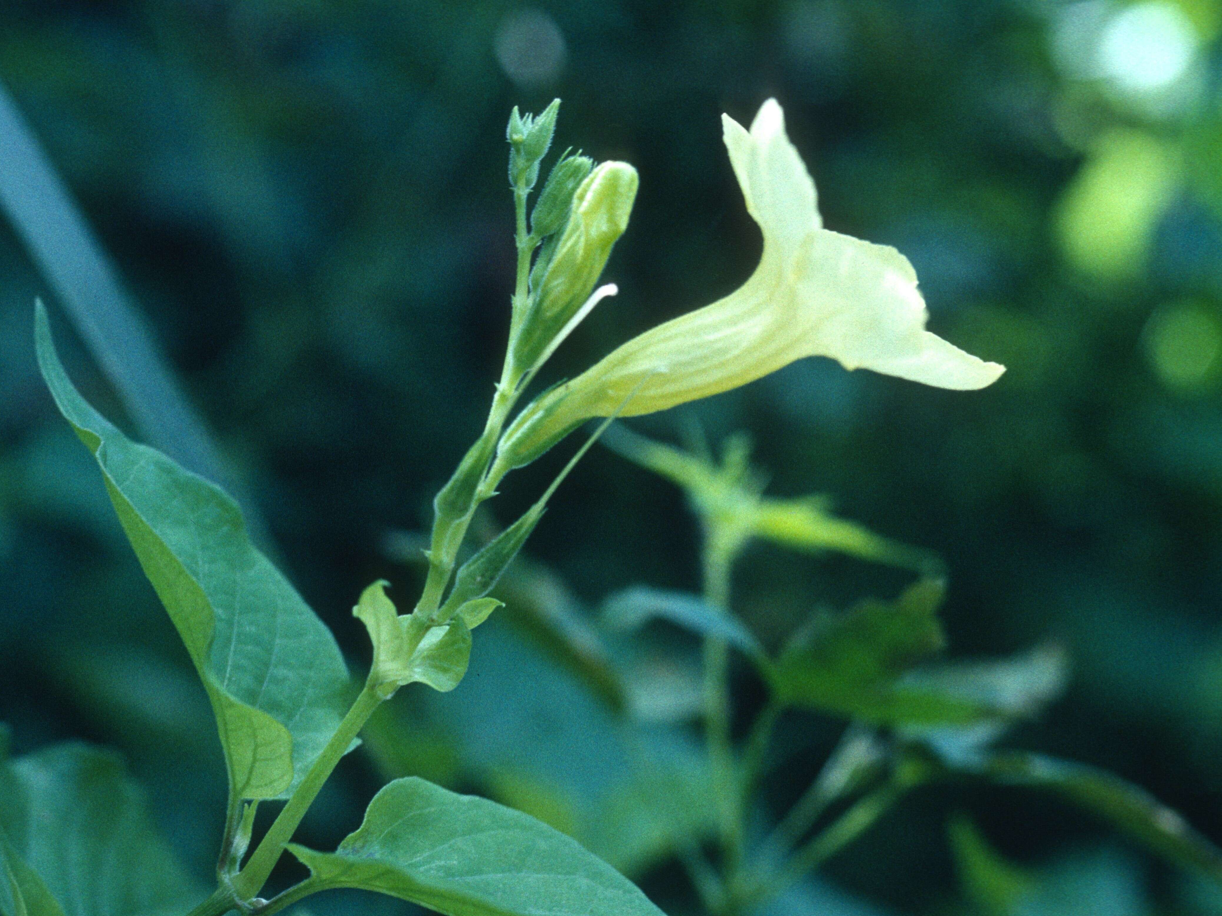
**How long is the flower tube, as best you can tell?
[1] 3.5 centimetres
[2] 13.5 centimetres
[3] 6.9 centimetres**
1

